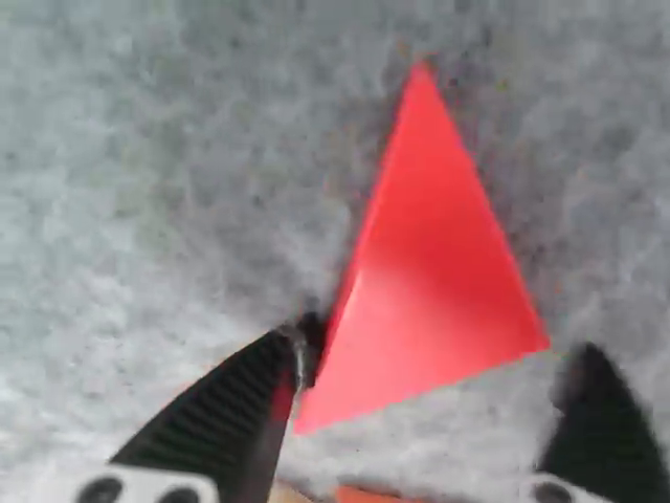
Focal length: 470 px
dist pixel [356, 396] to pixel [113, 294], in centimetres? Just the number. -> 6.2
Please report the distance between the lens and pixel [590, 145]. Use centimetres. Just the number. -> 8.4
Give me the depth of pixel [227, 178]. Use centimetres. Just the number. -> 9.0
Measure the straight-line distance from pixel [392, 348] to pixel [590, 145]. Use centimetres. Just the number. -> 5.7
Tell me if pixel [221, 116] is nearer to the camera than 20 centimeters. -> Yep
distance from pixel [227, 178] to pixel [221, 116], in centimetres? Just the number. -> 1.2
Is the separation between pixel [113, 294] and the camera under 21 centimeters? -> Yep
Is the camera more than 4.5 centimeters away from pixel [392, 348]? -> Yep
